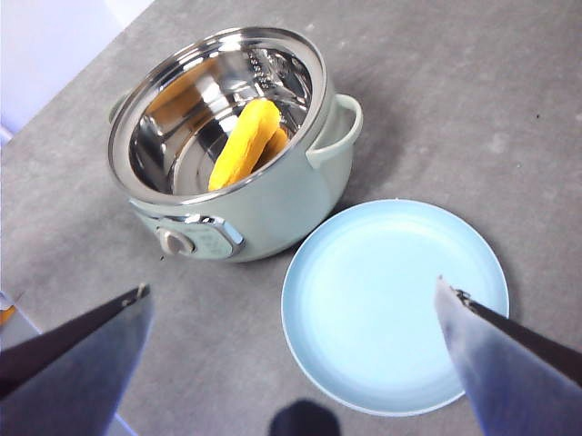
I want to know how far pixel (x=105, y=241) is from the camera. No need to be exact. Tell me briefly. Along the camera's viewing axis, pixel (x=105, y=241) is 55 centimeters out.
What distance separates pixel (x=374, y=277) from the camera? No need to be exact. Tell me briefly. The range from the camera to pixel (x=374, y=277) is 40 centimeters.
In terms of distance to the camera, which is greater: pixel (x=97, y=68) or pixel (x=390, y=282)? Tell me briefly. Checking pixel (x=97, y=68) against pixel (x=390, y=282), the farther from the camera turns out to be pixel (x=97, y=68).
